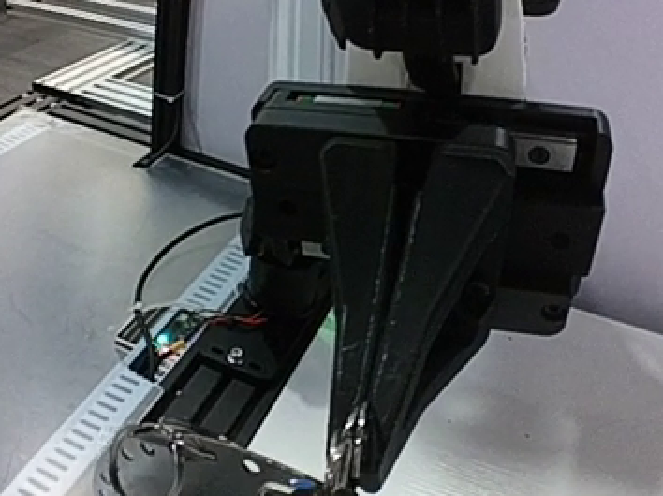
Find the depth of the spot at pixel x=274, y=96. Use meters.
I'd estimate 0.180 meters.
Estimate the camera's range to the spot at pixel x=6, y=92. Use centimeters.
Maybe 257.4 centimeters.
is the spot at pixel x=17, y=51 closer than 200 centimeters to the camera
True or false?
False
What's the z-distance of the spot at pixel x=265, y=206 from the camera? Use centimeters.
Roughly 18.7 centimeters from the viewpoint.
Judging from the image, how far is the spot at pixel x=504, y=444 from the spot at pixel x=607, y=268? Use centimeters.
Roughly 28.5 centimeters in a straight line.
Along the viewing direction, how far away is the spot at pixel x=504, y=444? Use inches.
That's 19.7 inches.
